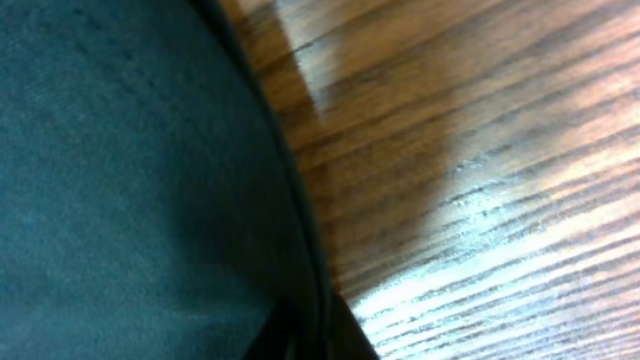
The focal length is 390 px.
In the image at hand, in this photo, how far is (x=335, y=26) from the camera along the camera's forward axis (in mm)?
68

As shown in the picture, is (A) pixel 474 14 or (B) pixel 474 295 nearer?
(A) pixel 474 14

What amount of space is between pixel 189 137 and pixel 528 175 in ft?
0.224

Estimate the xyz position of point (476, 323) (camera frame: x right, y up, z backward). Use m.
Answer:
(0.039, -0.036, -0.096)

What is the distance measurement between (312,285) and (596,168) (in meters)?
0.063

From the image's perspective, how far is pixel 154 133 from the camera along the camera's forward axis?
7.6 cm

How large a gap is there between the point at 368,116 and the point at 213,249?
0.149ft

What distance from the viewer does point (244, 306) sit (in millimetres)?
94

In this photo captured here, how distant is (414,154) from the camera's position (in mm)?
77

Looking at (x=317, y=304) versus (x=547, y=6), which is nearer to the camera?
(x=547, y=6)

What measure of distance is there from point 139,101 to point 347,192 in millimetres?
46

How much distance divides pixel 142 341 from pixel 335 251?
62 mm

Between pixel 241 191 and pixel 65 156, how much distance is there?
0.038m

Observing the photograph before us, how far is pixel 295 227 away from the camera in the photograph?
0.085m

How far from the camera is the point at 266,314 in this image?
95 millimetres

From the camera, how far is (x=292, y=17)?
0.067 metres

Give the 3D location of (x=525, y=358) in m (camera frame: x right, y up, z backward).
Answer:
(0.053, -0.046, -0.100)

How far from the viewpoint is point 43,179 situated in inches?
3.20

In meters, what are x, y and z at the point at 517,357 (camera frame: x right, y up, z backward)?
(0.051, -0.045, -0.100)

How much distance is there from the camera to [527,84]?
0.229 feet

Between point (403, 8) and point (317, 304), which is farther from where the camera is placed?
point (317, 304)
